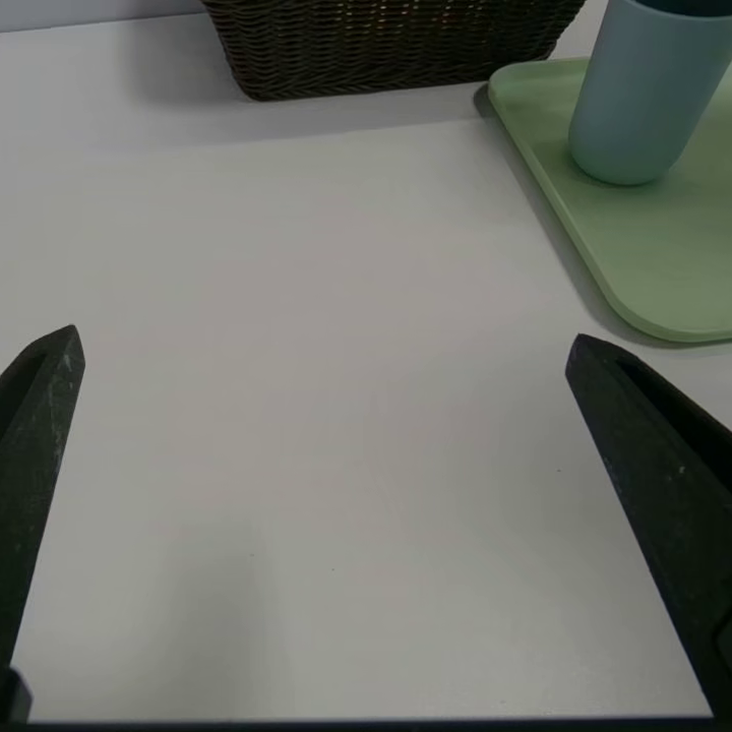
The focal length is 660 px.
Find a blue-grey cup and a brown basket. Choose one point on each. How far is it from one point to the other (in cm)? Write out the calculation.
Blue-grey cup: at (669, 39), depth ~ 32.7 cm
Brown basket: at (307, 47), depth ~ 44.6 cm
Gap across the image ~ 18.5 cm
Depth gap = 44.6 - 32.7 = 11.9 cm
Distance = sqrt(gap across the image**2 + depth gap**2) = sqrt(18.5**2 + 11.9**2) = 22.0 cm
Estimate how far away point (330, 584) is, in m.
0.262
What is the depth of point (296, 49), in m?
0.447
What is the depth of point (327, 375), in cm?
32.8
